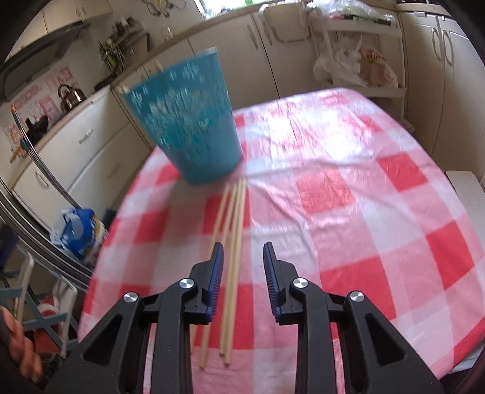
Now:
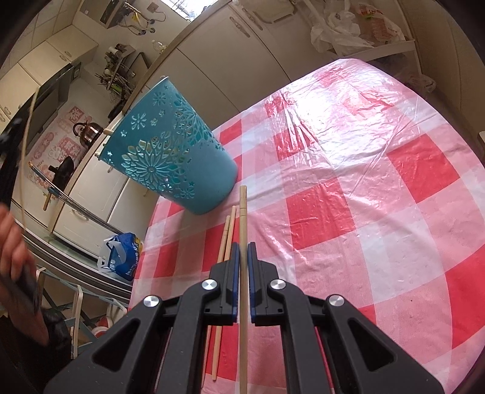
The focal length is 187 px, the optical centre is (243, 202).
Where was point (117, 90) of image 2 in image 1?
[111, 64]
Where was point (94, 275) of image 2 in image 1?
[48, 246]
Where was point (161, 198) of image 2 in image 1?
[145, 169]
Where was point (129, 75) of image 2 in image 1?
[128, 52]
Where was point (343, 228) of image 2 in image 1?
[347, 202]
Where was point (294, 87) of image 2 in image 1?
[297, 100]
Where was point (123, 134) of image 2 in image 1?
[172, 77]
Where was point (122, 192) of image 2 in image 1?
[89, 166]
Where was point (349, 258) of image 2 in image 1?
[354, 222]
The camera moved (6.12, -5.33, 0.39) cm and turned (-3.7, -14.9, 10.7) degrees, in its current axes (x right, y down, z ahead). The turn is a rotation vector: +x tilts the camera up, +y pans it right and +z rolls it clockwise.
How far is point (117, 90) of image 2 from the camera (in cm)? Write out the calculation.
Match in image 1: (111, 64)
Lens distortion: too large to triangulate
Depth by eye ≈ 130.6 cm
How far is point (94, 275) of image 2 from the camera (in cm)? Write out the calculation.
Match in image 1: (48, 246)
Lens distortion: too large to triangulate
Depth by eye ≈ 52.2 cm
